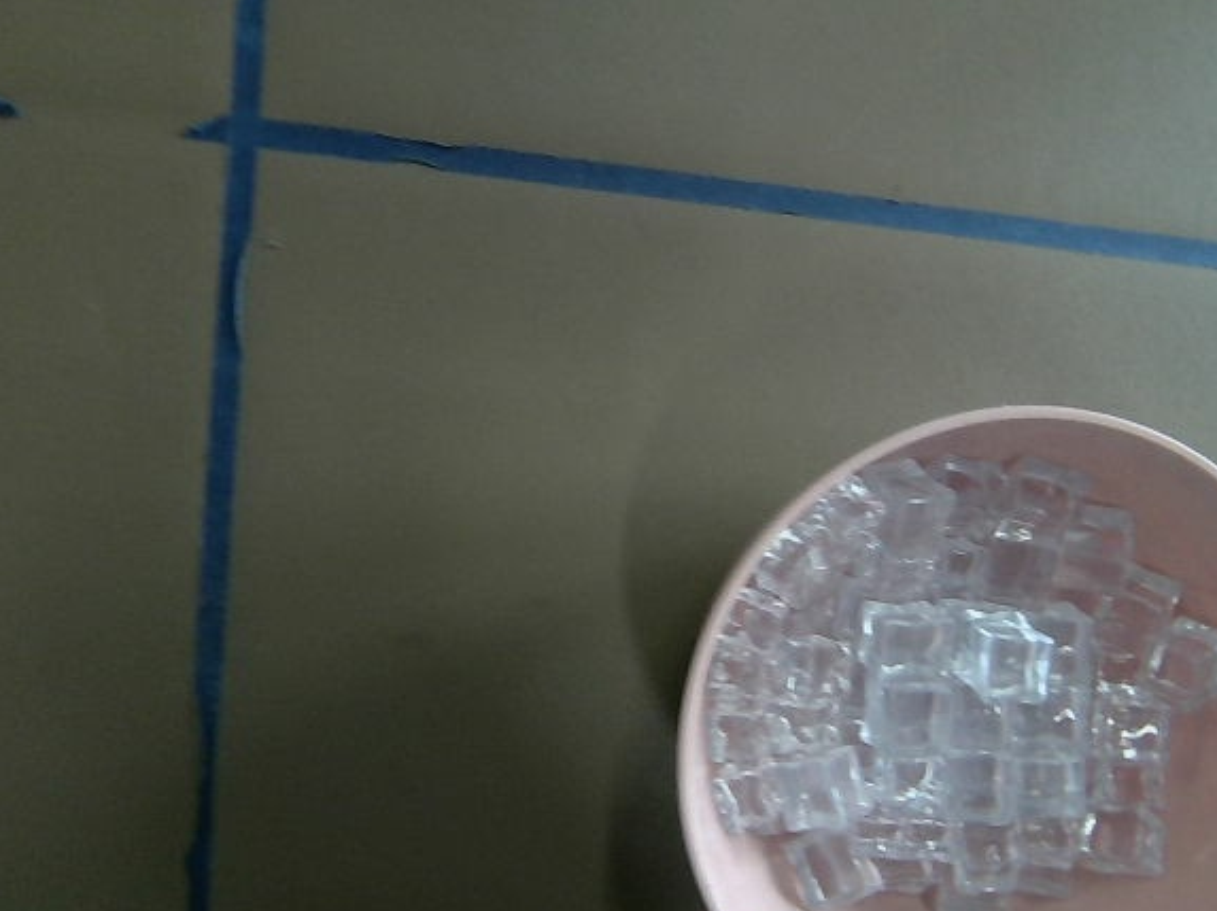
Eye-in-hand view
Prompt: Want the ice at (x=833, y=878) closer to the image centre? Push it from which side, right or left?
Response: right

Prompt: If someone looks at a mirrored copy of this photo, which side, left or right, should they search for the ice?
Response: left

